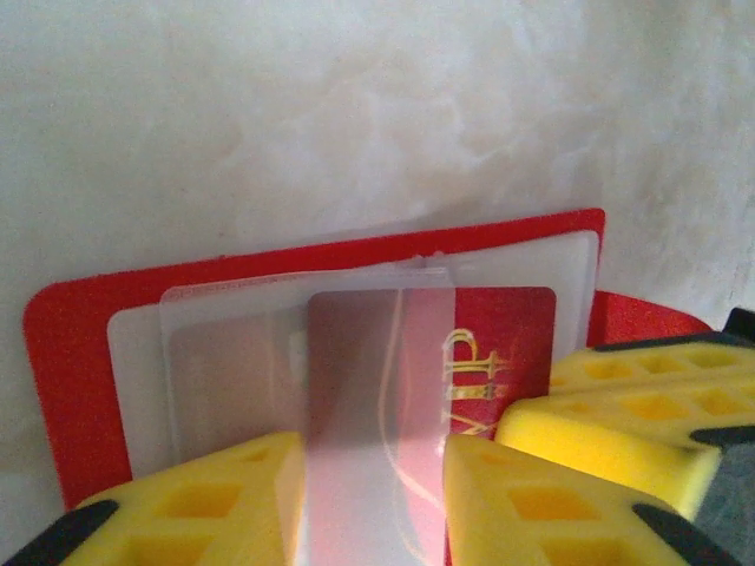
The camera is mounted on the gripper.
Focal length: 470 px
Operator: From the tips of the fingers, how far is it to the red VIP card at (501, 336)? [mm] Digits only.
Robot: 36
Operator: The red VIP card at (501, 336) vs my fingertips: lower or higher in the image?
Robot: higher
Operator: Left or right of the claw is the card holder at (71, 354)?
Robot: left
